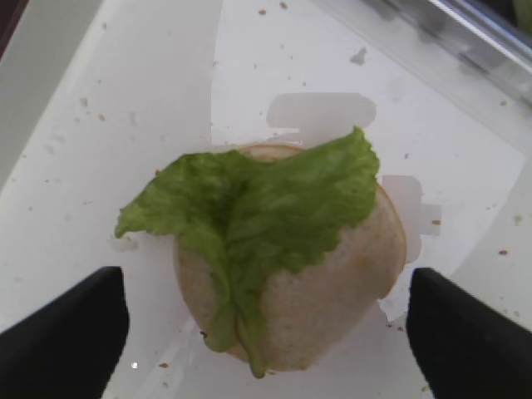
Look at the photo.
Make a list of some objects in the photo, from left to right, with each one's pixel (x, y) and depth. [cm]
1. clear plastic container: [146, 85]; 16.3 cm
2. green lettuce leaf: [253, 220]; 13.3 cm
3. round bread slice: [307, 312]; 15.8 cm
4. clear plastic container: [511, 66]; 10.7 cm

